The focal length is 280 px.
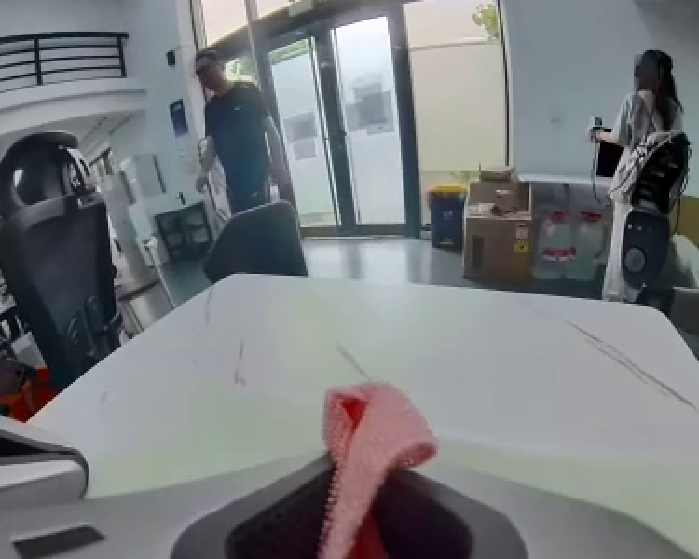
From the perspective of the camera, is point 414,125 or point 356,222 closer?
point 414,125

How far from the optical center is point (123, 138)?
12.175ft

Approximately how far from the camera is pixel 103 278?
71.3cm

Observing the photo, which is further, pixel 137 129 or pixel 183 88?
pixel 137 129

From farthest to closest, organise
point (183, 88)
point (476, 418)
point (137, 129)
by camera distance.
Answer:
1. point (137, 129)
2. point (183, 88)
3. point (476, 418)

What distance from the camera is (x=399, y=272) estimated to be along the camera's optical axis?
2.392m

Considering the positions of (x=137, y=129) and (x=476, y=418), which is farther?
(x=137, y=129)

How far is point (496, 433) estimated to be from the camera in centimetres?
16.7

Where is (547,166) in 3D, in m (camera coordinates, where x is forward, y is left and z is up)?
(2.135, -1.728, 1.040)

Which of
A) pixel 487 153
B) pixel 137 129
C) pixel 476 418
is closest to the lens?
pixel 476 418

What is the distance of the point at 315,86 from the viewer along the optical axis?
2.815m

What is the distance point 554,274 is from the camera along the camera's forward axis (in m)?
1.913

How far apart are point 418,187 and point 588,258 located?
5.777ft

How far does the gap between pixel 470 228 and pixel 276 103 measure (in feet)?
8.757

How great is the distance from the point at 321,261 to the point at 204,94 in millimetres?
2812

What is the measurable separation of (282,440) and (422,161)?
10.012ft

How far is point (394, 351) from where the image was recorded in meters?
0.270

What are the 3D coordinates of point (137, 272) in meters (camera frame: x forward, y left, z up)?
(3.909, 3.376, 0.176)

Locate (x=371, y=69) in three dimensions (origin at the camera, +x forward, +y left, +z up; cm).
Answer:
(257.9, -21.6, 215.6)

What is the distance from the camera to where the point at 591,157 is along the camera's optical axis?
6.297 ft

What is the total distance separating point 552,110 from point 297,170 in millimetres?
2734

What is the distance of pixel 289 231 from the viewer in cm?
111.0

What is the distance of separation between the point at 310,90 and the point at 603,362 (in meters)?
3.506
